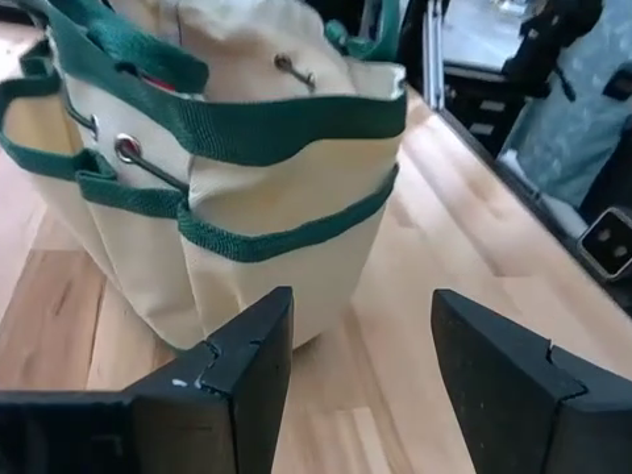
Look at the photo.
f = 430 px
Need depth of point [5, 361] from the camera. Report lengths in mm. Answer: I'd estimate 189 mm.
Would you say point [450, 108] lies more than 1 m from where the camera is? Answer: no
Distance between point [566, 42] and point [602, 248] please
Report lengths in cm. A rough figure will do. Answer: About 49 cm.
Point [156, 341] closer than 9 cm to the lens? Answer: no
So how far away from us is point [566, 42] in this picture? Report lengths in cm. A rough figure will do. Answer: It's roughly 66 cm from the lens.
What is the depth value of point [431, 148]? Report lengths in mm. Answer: That's 461 mm.
